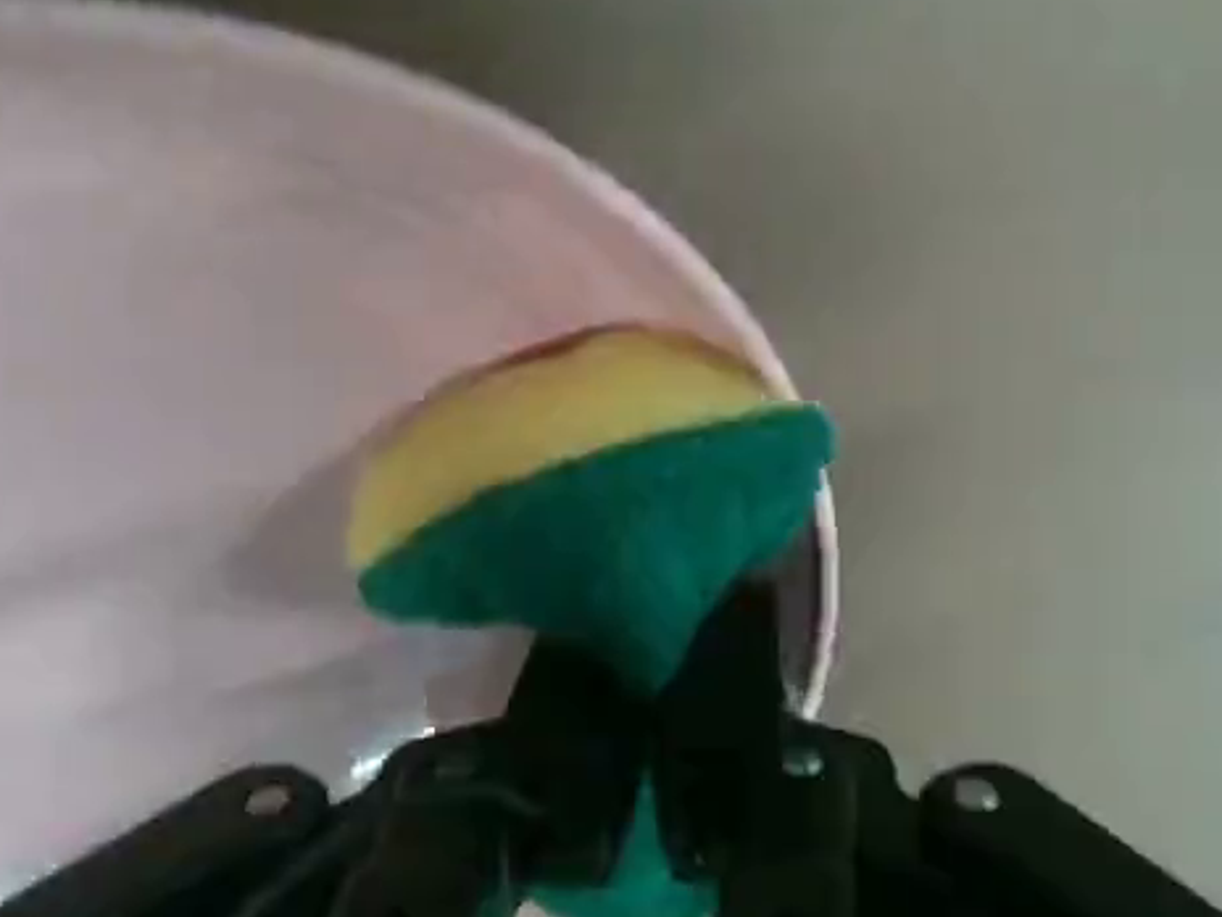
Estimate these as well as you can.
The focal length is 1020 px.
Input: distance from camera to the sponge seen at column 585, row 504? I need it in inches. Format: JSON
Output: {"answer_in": 5.3}
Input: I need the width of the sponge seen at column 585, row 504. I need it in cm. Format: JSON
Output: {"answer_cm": 5.9}
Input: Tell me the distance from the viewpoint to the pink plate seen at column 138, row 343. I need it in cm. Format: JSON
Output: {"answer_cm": 13.2}
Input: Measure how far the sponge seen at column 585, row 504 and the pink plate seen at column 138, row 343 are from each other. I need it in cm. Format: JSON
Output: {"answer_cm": 6.2}
